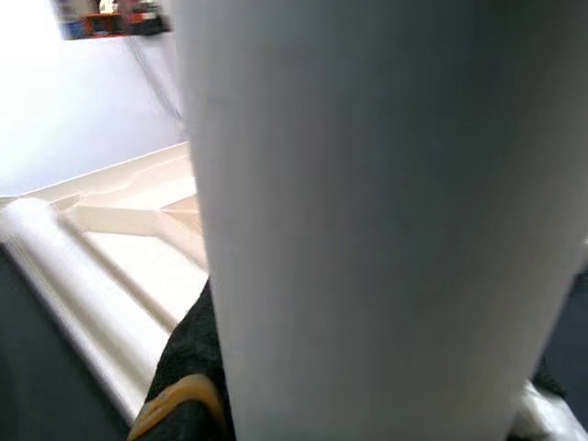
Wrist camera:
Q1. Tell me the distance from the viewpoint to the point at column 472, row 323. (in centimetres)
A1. 6 centimetres

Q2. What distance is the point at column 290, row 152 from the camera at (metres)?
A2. 0.05 metres

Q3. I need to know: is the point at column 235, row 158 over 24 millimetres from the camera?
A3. yes

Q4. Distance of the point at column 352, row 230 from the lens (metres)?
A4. 0.05 metres

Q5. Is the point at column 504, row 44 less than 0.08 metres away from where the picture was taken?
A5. yes

